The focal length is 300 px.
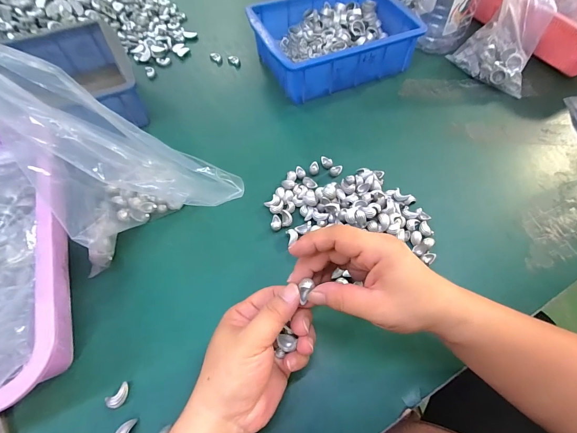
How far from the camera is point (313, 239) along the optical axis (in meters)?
0.223

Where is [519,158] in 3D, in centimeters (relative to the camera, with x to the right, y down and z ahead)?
(32.6, -8.2, 39.7)

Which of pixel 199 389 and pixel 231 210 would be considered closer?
pixel 199 389

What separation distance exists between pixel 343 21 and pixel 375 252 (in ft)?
1.490

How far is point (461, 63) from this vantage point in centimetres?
49.2

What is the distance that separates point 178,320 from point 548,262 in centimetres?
41.6

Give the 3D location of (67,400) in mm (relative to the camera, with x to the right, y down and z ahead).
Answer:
(-197, 165, 290)

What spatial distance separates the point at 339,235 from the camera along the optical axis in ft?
0.713

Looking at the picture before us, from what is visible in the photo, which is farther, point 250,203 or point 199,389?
point 250,203

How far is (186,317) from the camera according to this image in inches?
12.77

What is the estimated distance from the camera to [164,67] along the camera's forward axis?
52.6 centimetres

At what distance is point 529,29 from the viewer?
0.434 metres

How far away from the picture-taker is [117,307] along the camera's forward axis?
0.330 meters

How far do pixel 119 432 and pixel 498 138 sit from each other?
55.4 cm

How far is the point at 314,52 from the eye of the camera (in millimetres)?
478

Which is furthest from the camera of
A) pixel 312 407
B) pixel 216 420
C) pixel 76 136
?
pixel 312 407

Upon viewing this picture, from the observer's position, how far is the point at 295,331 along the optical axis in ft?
0.787

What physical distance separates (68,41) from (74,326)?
16.47 inches

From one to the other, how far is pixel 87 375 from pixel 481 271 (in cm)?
42.5

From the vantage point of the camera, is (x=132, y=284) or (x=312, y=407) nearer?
(x=312, y=407)

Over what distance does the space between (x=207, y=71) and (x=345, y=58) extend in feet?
0.777

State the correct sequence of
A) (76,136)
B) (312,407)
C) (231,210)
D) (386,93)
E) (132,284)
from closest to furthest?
(76,136) → (312,407) → (132,284) → (231,210) → (386,93)

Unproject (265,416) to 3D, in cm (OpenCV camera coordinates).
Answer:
(-1.6, 14.7, 22.6)
